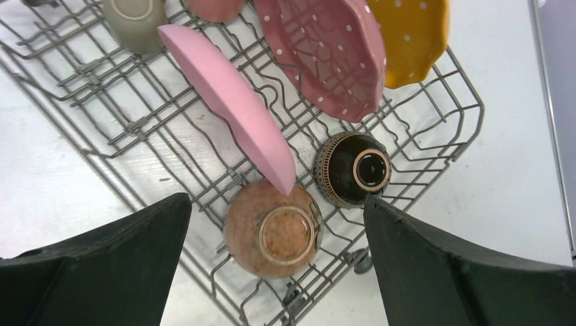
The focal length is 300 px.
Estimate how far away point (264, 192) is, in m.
0.345
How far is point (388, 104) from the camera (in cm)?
46.2
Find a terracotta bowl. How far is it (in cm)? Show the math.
Pixel: (272, 224)
Edge pixels: (225, 221), (321, 239)
Size in the image = sqrt((321 - 225)^2 + (239 - 221)^2) = 98 px
Real size ≈ 11.6 cm
Depth = focal length * real size / size in the image = 300 * 11.6 / 98 = 35.5 cm
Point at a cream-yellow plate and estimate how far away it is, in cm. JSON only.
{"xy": [413, 20], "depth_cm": 32.1}
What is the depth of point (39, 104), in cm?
31.8
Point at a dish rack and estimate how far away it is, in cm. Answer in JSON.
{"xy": [117, 98], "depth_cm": 35.7}
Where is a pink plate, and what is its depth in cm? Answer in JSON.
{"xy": [225, 89], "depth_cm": 20.6}
